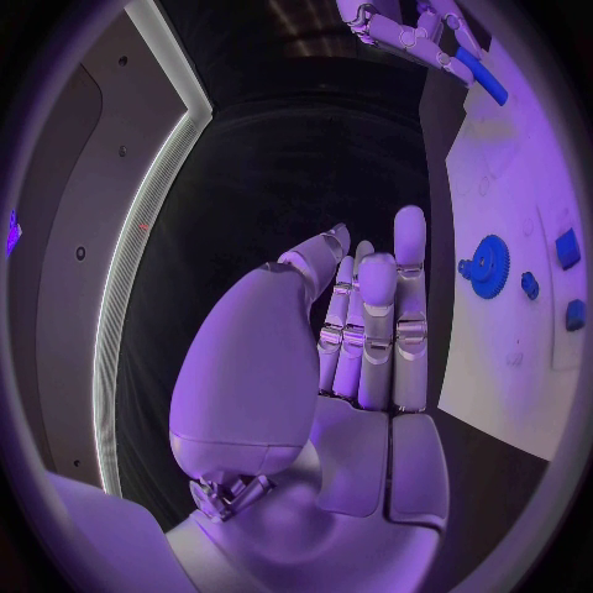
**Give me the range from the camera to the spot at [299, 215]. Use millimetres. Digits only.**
670

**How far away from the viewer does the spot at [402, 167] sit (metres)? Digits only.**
0.596

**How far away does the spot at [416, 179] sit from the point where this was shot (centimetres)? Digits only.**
57.0

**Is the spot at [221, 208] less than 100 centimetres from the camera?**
Yes

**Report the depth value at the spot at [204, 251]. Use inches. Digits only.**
30.4

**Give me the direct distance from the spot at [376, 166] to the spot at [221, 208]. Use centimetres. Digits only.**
78.5

